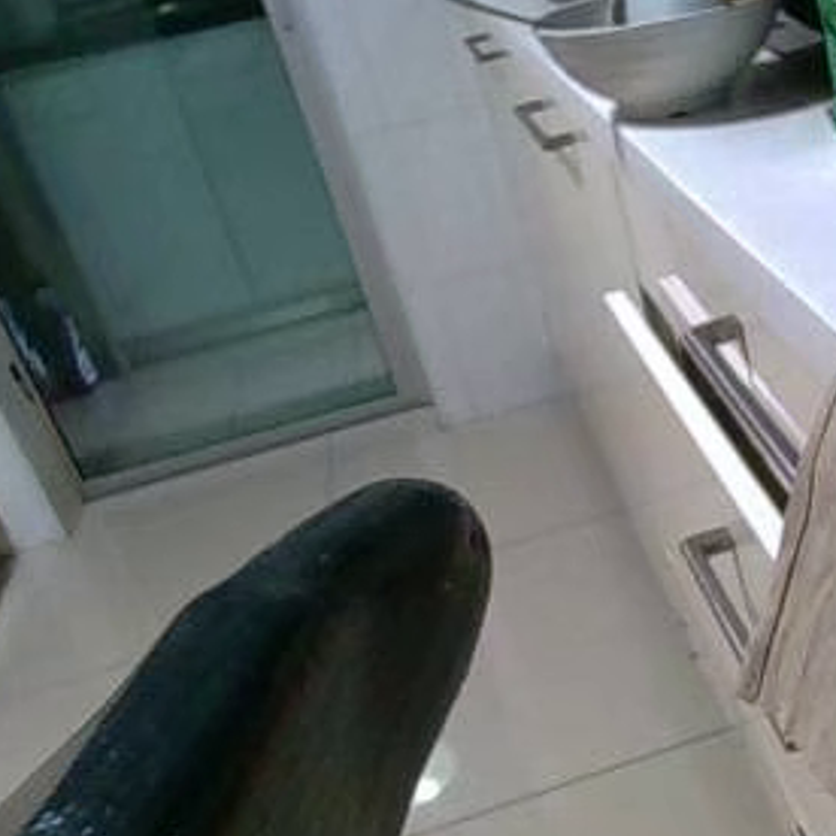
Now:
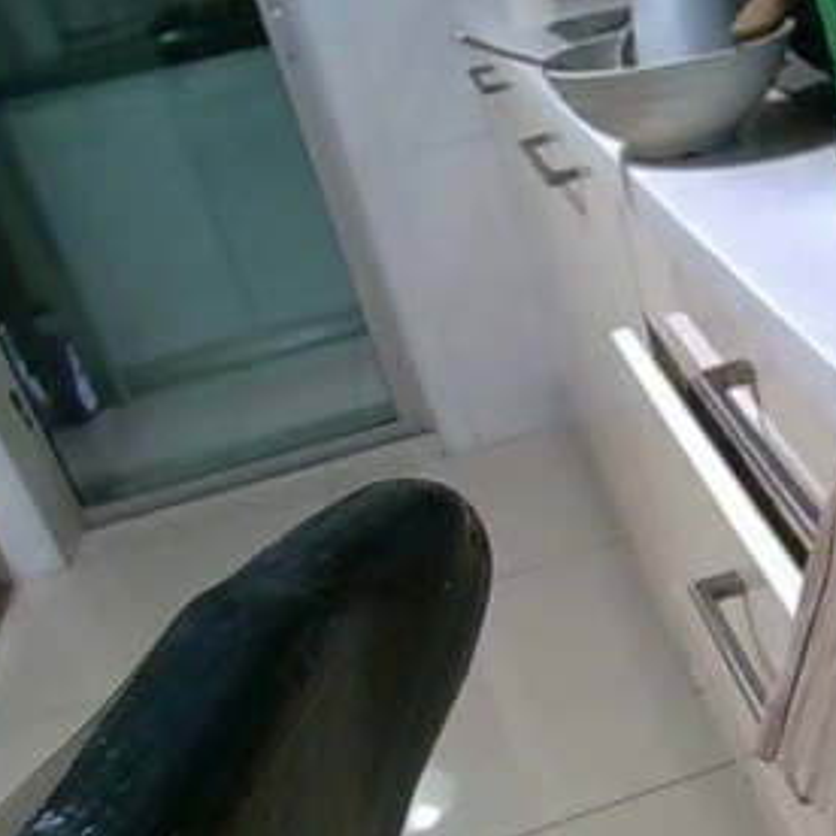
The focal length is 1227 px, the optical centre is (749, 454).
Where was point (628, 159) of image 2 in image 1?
[619, 119]
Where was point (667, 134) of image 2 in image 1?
[658, 94]
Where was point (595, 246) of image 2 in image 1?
[588, 211]
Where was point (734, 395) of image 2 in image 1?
[723, 351]
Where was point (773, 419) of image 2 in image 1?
[761, 373]
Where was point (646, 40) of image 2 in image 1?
out of view
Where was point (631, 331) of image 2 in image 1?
[624, 294]
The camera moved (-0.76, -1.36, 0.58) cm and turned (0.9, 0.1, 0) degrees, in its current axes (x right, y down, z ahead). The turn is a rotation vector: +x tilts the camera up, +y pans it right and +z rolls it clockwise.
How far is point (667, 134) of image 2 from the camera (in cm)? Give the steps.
Same point in image 1: (658, 94)
Lens distortion: small
With the camera's turn undone = (658, 94) rotated by (-0.9, -0.1, 0) degrees = (656, 115)
Shift in y = 115 − 134 = -19 px
Pixels from centre = 115 − 454 = -339 px
Depth = (focal length × move down − pixels from centre × move ahead) / shift = (1227 × (-1.36) − (-339) × 0.58) / (-19) = (-1668.72 − (-196.62)) / (-19) = -1472.1 / (-19) = 77.5 cm
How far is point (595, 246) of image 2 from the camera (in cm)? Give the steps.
Same point in image 1: (588, 211)
Lens distortion: small
With the camera's turn undone = (588, 211) rotated by (-0.9, -0.1, 0) degrees = (586, 231)
Shift in y = 231 − 246 = -15 px
Pixels from centre = 231 − 454 = -223 px
Depth = (focal length × move down − pixels from centre × move ahead) / shift = (1227 × (-1.36) − (-223) × 0.58) / (-15) = (-1668.72 − (-129.34)) / (-15) = -1539.38 / (-15) = 102.6 cm
